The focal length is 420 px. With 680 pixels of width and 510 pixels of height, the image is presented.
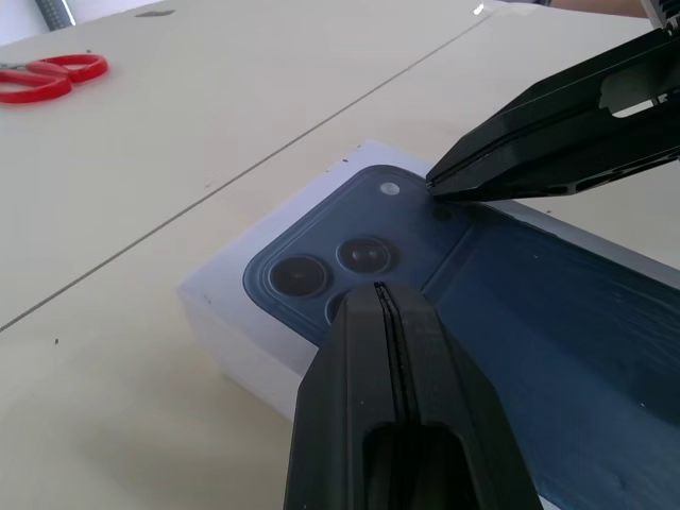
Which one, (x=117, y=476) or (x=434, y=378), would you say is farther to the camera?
(x=117, y=476)

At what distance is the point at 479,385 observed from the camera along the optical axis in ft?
0.211

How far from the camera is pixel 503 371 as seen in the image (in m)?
0.100

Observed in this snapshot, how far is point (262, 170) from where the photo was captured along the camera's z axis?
0.258 m

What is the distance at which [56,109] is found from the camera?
0.332 metres

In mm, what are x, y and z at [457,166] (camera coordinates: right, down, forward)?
(38, -30, 138)

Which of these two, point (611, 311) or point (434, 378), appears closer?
point (434, 378)

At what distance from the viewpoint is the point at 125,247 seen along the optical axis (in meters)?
0.212

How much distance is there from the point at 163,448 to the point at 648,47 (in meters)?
0.176

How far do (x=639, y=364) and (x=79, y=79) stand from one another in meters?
0.447

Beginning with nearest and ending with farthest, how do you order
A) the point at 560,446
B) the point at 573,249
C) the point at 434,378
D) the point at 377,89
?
1. the point at 434,378
2. the point at 560,446
3. the point at 573,249
4. the point at 377,89

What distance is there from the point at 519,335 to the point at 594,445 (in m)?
0.029

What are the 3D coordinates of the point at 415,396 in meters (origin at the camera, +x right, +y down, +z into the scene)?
(0.011, 0.020, 0.061)

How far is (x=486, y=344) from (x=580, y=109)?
67 mm

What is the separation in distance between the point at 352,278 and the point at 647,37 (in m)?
0.095

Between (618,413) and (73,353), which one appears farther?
(73,353)

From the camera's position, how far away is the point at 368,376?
6.3 centimetres

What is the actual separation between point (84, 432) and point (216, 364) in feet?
0.153

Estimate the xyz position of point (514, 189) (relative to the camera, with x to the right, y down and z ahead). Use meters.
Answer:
(0.051, -0.020, 0.123)

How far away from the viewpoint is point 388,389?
61 mm

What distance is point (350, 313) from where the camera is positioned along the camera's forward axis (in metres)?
0.077

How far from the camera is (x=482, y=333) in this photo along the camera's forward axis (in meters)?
0.107

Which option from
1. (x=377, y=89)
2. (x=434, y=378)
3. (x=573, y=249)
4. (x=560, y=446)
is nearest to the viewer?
(x=434, y=378)
